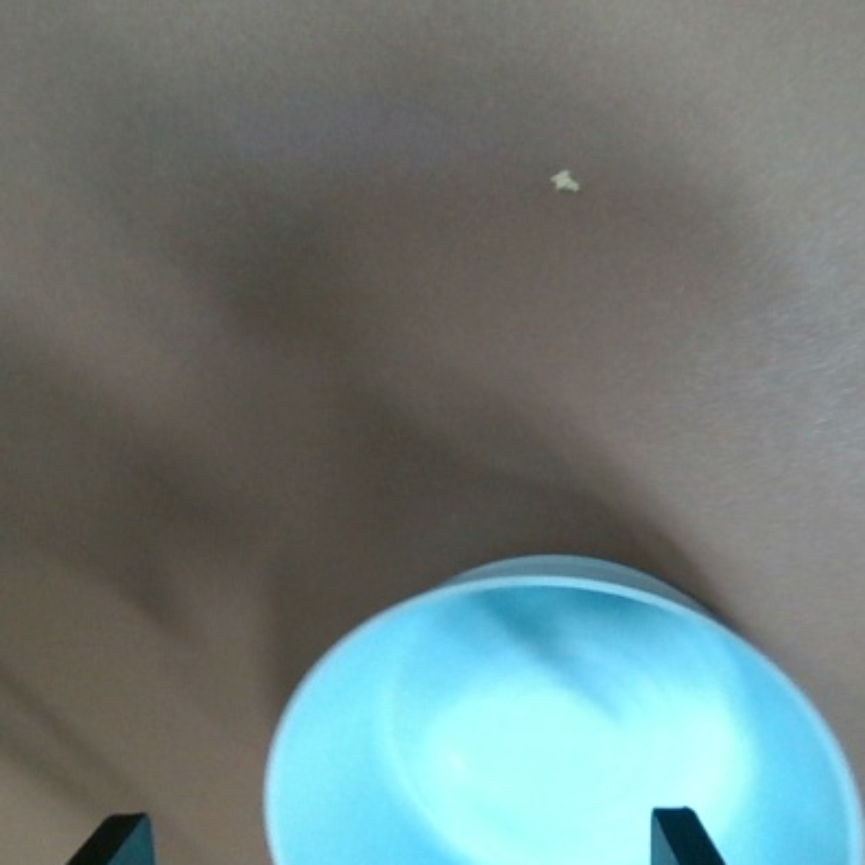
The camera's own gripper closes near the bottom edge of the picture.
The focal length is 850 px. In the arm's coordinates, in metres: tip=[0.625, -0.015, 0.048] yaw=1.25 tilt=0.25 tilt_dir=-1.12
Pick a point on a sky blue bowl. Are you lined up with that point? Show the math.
Sky blue bowl: at (481, 748)
Where the gripper would land: (446, 722)
Offset right in the image ≈ 0.009 m
Offset up in the image ≈ -0.007 m
Image right, in the arm's axes = (cos(yaw), sin(yaw)) = (cos(1.25), sin(1.25)) = (0.315, 0.949)
Image up, in the arm's axes = (-sin(yaw), cos(yaw)) = (-0.949, 0.315)
Move = offset right * image right + offset up * image up = 0.009 * (0.315, 0.949) + (-0.007) * (-0.949, 0.315) = (0.009, 0.006) m
Target = tip + move = (0.625, -0.015) + (0.009, 0.006) = (0.634, -0.009) m
Distance to move = sqrt(0.009^2 + 0.006^2) = 0.011 m
Lined up (within 0.02 m)? 0.011 < 0.02, so yes
